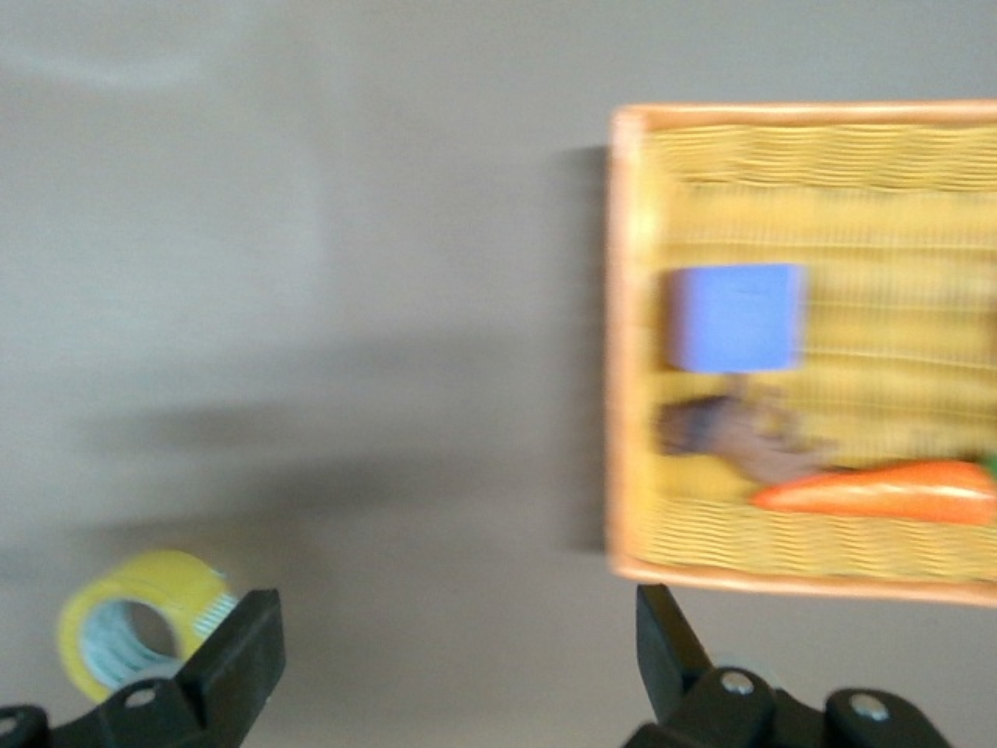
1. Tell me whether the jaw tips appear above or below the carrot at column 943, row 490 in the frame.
below
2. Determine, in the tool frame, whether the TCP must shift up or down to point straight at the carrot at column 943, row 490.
down
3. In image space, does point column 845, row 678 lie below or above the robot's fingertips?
below
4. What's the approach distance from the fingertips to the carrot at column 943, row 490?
21 cm
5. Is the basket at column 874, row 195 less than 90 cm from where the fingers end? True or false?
true
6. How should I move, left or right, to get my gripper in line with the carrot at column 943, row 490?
right
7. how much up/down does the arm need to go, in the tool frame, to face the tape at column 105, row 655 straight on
down by 17 cm
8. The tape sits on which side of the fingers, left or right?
left
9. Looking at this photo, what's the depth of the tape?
43 cm
